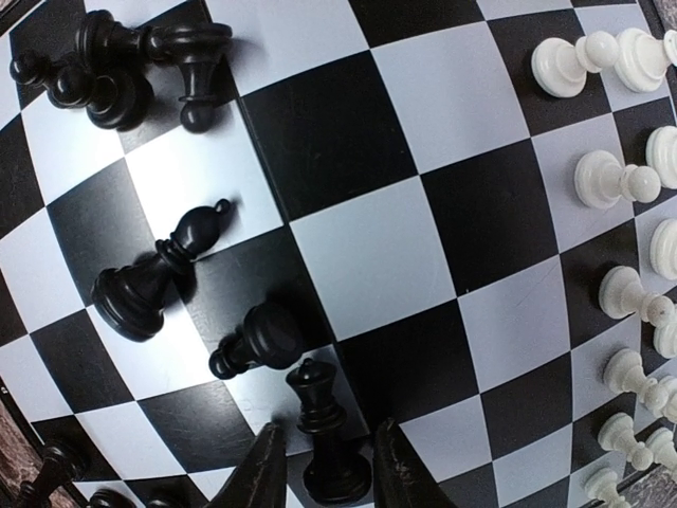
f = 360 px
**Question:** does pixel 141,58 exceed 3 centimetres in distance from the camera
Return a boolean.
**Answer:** True

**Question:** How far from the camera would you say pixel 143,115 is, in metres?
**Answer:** 0.077 metres

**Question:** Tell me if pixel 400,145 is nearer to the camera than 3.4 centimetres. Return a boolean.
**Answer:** False

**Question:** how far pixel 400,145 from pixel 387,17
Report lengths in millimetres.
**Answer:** 32 millimetres

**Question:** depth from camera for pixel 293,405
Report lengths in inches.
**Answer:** 3.6 inches

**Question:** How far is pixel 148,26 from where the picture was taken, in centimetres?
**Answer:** 6.6 centimetres

